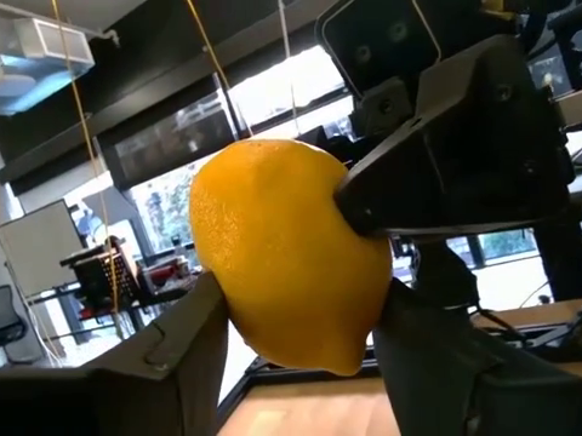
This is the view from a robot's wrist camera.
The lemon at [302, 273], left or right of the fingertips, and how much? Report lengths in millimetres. left by 3
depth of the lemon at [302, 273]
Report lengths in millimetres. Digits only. 86
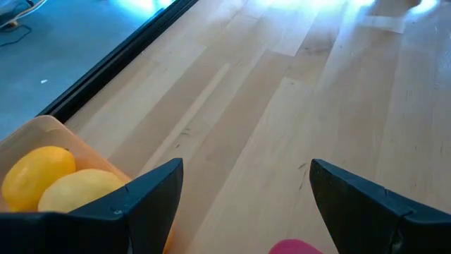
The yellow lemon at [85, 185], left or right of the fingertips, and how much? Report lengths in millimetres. left by 136
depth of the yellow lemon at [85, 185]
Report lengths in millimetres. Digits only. 200
